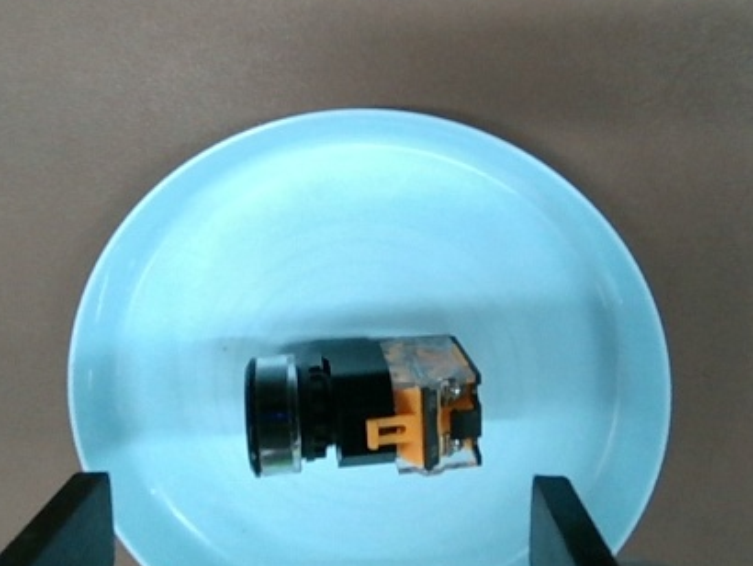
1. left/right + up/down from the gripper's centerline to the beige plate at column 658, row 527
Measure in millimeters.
I can't see the beige plate here.
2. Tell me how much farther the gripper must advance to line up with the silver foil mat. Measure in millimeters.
No silver foil mat in view, so I can't say.
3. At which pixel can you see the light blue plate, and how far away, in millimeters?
column 507, row 221, 210mm
